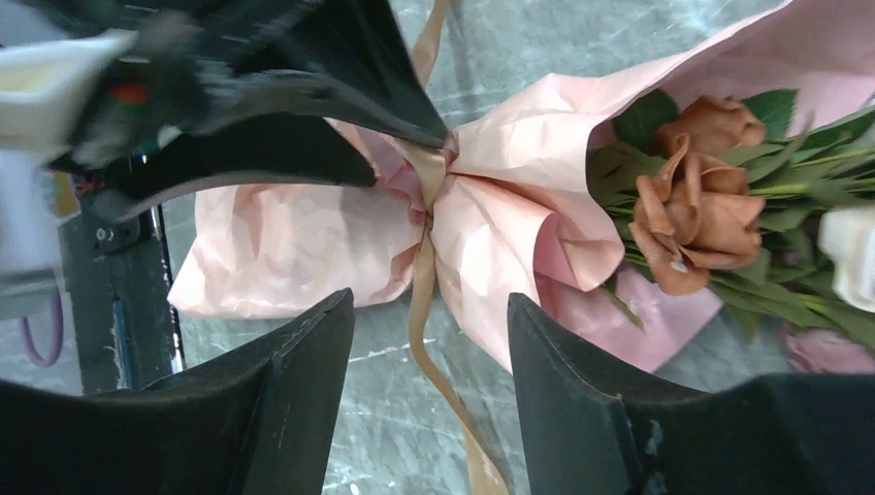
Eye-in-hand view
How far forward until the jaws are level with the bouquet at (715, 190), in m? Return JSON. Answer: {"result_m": 0.041}
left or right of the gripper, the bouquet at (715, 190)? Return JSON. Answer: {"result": "right"}
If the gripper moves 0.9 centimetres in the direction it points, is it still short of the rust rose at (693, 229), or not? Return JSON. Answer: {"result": true}
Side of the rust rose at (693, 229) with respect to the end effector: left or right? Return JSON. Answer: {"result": "right"}
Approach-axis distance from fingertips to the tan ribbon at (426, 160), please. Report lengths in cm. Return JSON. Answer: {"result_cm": 9.0}
